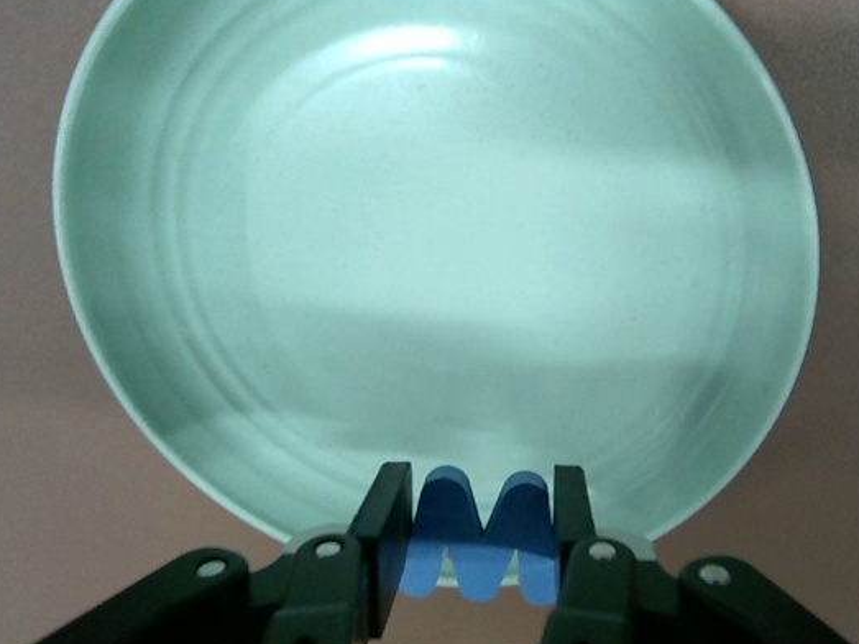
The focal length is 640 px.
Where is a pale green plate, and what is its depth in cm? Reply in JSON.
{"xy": [434, 204], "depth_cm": 18.1}
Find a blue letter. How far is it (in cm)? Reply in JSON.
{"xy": [472, 542], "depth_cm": 13.8}
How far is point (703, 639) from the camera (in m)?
0.10
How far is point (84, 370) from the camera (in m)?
0.22
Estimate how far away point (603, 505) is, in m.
0.20
